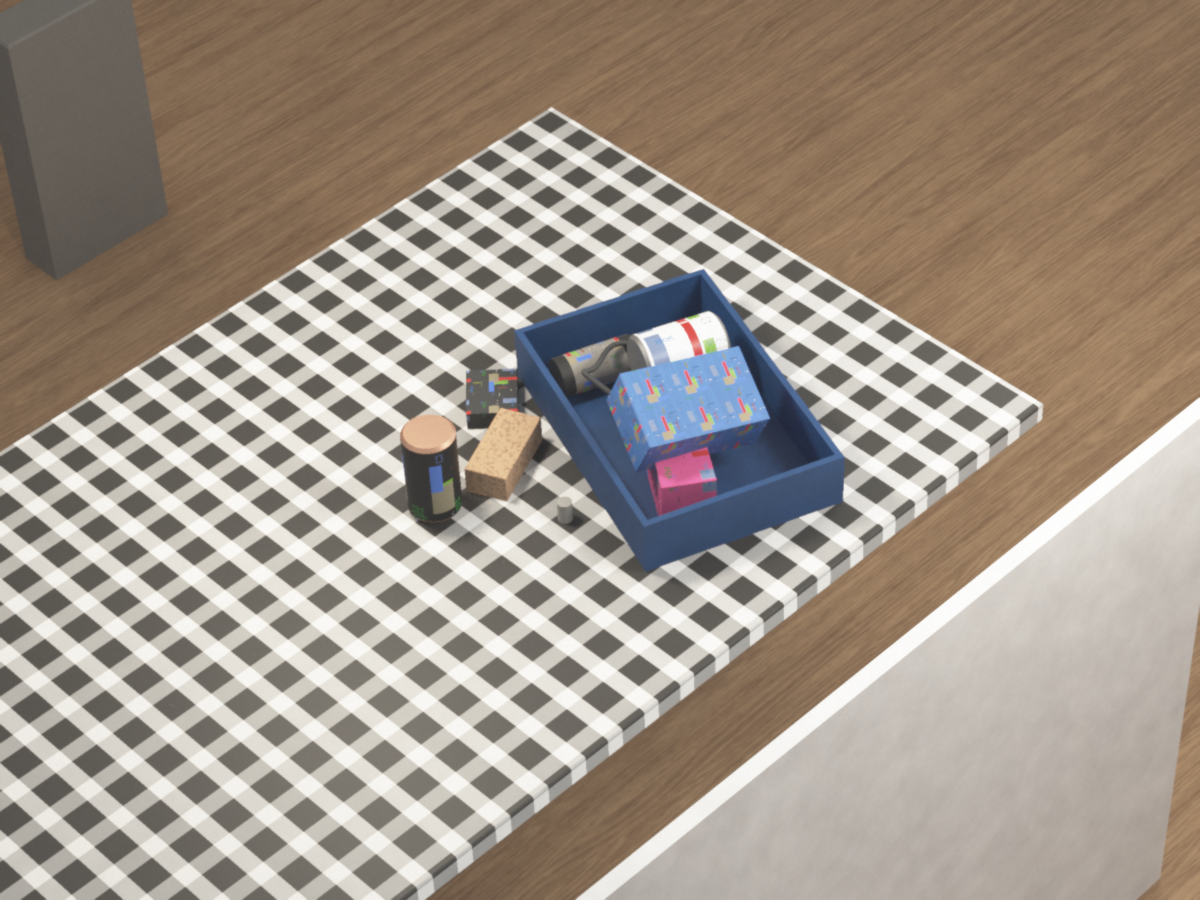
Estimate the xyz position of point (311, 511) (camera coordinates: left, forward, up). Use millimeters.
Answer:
(346, 3676, -74)

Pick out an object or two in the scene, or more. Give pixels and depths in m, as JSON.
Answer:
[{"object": "can", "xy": [431, 468], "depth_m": 3.587}, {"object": "box", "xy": [503, 454], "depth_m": 3.679}]

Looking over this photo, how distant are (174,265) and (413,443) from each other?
5.437ft

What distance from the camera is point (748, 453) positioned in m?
3.716

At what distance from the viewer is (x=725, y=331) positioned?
372.4cm

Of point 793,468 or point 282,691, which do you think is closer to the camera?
point 282,691

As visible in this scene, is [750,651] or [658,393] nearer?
[658,393]

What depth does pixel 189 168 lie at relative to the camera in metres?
5.316

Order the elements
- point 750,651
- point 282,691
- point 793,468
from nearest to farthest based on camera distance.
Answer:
1. point 282,691
2. point 793,468
3. point 750,651

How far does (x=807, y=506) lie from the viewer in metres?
3.632

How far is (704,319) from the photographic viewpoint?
3.728m

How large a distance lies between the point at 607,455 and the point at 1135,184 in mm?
1781

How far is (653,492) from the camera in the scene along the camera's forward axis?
365.9 cm

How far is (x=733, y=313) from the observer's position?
379.2cm

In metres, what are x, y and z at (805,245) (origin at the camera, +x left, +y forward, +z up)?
(-0.342, 5.108, 0.341)

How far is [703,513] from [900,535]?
3.635 ft

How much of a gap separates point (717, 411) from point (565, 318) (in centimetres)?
29.3

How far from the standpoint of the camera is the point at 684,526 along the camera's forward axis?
356.1 cm
